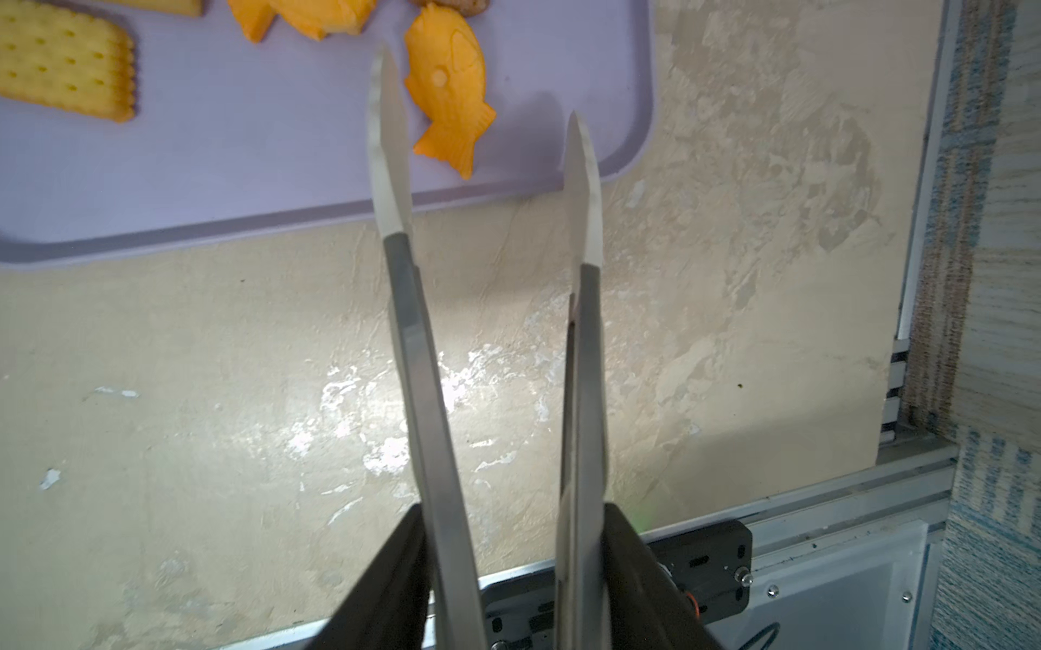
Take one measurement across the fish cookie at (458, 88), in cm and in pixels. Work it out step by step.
Physical size ≈ 3.3 cm
Edges: (410, 96), (485, 85)
Size in pixels = √((485 − 410)² + (96 − 85)²) = 76 px
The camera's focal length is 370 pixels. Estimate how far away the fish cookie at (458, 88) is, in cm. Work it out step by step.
Depth = focal length × physical size ÷ size in pixels = 370 × 3.3 ÷ 76 = 16.1 cm
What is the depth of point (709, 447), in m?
0.255
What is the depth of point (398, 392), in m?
0.200
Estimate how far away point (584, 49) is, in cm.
18.5
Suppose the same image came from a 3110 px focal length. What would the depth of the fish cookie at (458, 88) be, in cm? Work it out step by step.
Depth = focal length × physical size ÷ size in pixels = 3110 × 3.3 ÷ 76 = 135.0 cm
